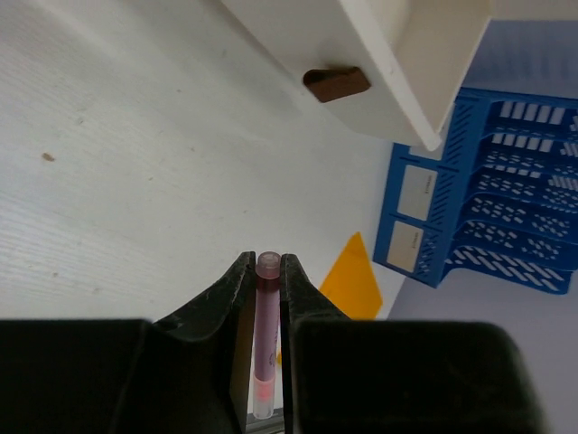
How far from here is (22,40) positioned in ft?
0.621

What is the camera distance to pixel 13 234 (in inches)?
8.52

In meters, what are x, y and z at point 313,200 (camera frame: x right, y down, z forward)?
(0.043, -0.028, 0.485)

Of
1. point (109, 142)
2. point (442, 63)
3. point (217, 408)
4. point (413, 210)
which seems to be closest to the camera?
point (217, 408)

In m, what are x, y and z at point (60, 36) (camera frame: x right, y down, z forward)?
(-0.128, -0.106, 0.202)

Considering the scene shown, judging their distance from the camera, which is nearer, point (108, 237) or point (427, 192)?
point (108, 237)

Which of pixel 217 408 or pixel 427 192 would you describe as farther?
pixel 427 192

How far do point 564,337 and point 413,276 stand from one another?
17.82 inches

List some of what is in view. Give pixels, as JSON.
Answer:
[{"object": "pen", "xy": [265, 344]}]

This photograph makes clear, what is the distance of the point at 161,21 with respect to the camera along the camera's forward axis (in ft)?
0.800

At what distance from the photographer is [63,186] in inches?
9.06

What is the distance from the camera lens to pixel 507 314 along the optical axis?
84.1cm

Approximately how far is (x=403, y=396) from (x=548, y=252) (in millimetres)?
784

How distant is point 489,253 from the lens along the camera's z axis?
0.701 metres

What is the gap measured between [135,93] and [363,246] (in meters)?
0.526

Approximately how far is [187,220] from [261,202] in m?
0.100

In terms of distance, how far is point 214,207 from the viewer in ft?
1.125

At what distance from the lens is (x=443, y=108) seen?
292mm
